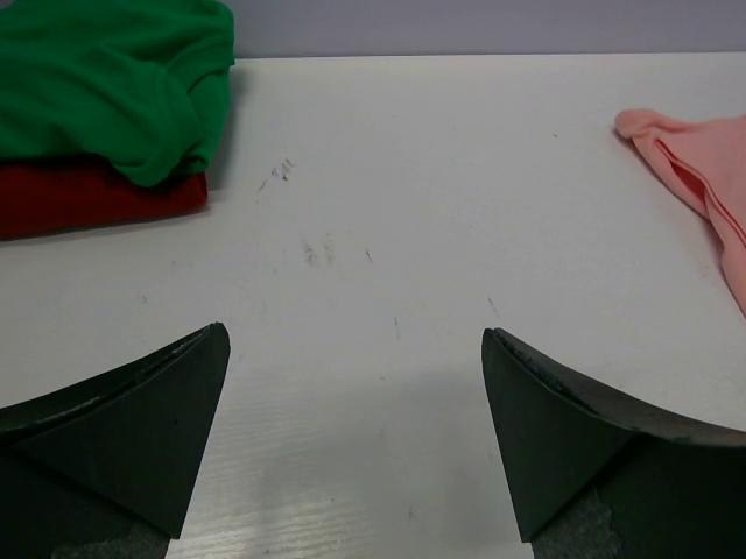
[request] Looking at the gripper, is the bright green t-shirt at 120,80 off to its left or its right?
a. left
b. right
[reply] a. left
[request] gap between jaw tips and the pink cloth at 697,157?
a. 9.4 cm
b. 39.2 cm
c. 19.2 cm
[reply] b. 39.2 cm
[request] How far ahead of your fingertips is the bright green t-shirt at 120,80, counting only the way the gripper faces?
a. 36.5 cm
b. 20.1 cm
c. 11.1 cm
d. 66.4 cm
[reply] b. 20.1 cm
